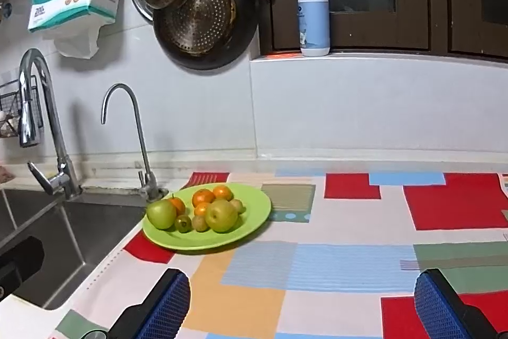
**Question:** If the green apple near <222, 216> is going to bump into the tap near <66, 180> by moving sideways, it has to move which way in the picture, right or left?
**Answer:** left

**Question:** Turned a quarter turn counterclockwise, would the green apple near <222, 216> sit above the tap near <66, 180> in the picture?
**Answer:** yes

